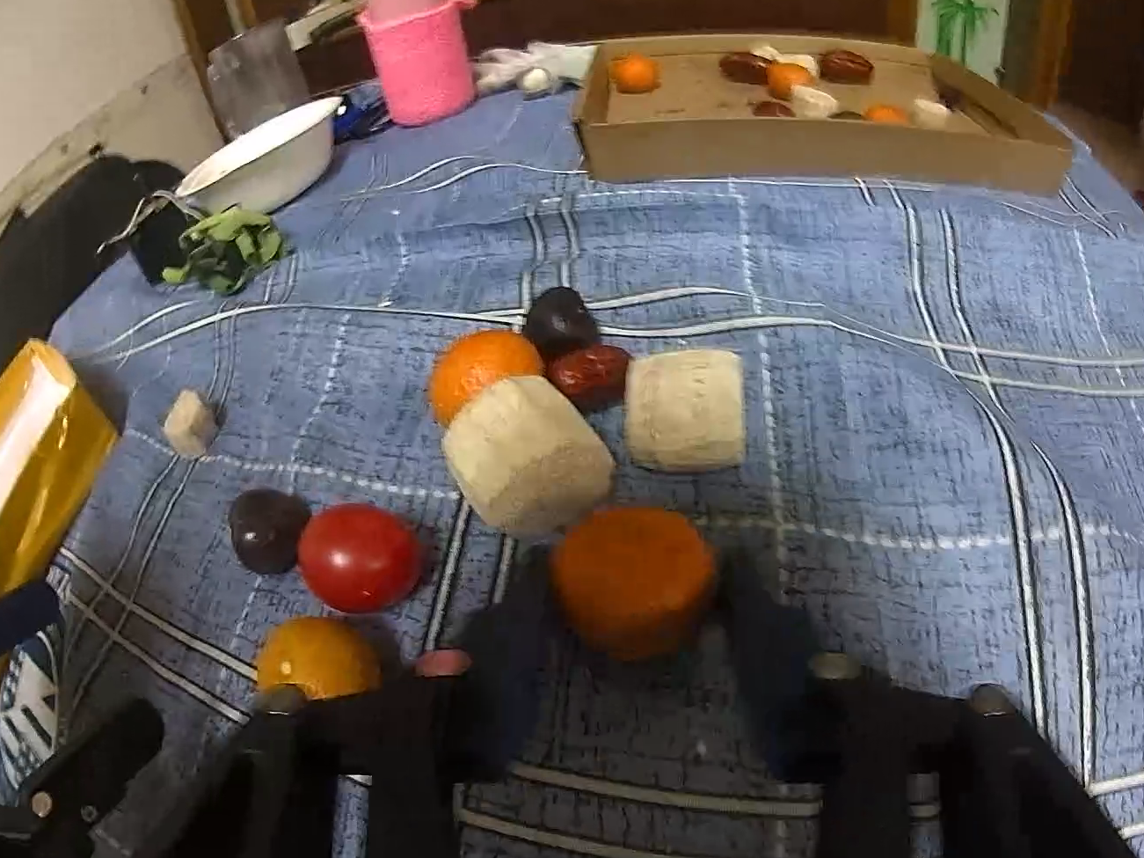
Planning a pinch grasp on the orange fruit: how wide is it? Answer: approx. 3.4 centimetres
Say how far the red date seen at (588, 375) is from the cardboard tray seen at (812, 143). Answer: approx. 18.2 centimetres
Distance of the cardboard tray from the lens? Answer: approx. 23.4 centimetres
